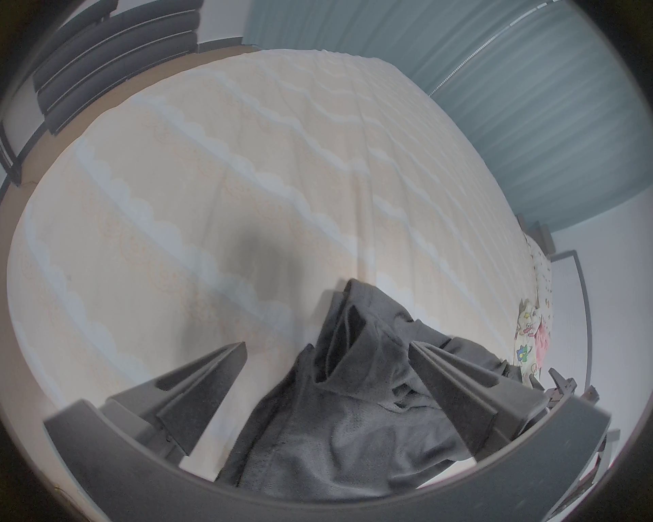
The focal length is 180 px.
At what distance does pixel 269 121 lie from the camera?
0.464ft

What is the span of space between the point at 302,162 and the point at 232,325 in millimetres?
139

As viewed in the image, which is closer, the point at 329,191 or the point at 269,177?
the point at 269,177

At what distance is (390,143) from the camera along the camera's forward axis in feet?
0.740

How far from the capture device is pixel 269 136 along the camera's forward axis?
137mm

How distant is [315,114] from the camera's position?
170mm

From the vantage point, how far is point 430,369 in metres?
0.066

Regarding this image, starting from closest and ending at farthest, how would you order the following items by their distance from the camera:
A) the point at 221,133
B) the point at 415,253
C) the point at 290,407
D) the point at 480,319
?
the point at 290,407 < the point at 221,133 < the point at 415,253 < the point at 480,319

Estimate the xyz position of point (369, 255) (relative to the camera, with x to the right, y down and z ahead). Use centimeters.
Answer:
(3.6, -0.5, 14.3)

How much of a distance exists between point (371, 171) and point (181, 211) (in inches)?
7.21

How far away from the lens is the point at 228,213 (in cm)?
10.7

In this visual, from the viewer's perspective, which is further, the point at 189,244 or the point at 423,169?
the point at 423,169

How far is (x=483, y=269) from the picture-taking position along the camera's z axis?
0.264m

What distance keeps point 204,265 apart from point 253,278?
3.1cm

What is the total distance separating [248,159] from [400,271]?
0.538 ft

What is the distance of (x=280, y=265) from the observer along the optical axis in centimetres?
11.3

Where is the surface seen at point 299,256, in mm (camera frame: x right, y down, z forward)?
(-18, -3, 121)

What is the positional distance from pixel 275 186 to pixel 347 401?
0.158m

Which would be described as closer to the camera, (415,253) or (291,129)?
(291,129)

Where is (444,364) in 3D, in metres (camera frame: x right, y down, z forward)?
(0.052, 0.045, 0.061)

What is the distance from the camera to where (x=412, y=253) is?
17.3cm

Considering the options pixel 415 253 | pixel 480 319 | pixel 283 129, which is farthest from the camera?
pixel 480 319

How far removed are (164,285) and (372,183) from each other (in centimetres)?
19.8
